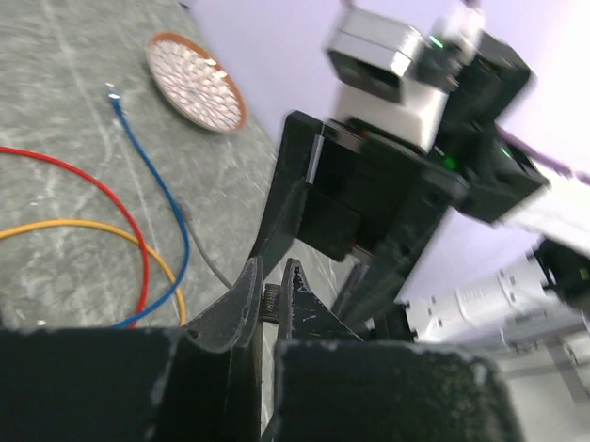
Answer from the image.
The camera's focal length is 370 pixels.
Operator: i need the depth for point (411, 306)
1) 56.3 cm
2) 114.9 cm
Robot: 1)
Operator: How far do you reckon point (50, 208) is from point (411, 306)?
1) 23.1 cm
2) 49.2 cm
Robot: 2)
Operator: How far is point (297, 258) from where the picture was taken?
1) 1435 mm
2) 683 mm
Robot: 2)
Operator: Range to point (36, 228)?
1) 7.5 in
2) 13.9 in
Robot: 2)
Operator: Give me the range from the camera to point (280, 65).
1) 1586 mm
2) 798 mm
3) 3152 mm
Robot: 2)
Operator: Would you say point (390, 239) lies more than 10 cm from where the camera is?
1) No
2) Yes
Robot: 2)
